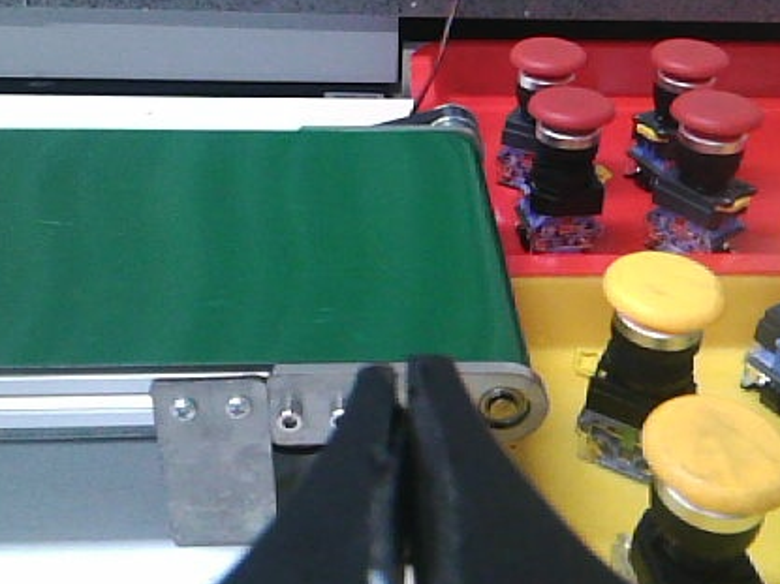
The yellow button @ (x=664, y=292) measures four centimetres across.
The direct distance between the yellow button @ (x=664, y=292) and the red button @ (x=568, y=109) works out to thirteen centimetres.
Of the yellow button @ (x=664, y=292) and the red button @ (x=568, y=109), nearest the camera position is the yellow button.
